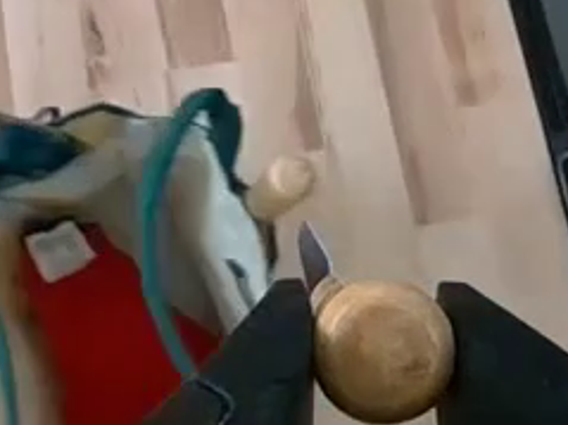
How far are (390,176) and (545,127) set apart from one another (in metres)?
0.109

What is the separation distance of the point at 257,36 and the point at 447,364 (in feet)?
1.345

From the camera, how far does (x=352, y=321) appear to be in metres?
0.088

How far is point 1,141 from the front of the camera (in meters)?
0.279

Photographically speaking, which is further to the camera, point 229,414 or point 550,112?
point 550,112

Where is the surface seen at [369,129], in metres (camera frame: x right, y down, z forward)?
(0.053, -0.051, 0.475)

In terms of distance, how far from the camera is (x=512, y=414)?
7.4 centimetres

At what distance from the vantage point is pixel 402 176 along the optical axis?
470 mm

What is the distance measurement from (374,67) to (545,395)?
0.427 m

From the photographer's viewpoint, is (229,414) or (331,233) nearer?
(229,414)

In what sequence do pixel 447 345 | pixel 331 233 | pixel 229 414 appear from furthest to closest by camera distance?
pixel 331 233, pixel 447 345, pixel 229 414

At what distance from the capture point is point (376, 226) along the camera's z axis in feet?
1.516

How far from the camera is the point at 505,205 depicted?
1.556ft

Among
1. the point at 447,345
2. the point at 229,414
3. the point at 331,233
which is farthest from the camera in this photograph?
the point at 331,233

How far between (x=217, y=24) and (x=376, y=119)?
4.54 inches

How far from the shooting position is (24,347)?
1.083ft

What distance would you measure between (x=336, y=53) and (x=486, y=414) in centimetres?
41.9

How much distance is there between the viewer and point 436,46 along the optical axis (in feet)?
1.612

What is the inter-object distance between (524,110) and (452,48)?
2.38 inches

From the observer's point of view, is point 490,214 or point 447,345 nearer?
point 447,345

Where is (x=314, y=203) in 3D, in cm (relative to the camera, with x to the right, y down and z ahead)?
(1.9, -0.6, 46.1)

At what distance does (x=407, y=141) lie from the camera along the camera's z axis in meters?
0.475

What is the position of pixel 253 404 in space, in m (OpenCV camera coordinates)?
(-0.003, 0.018, 0.071)
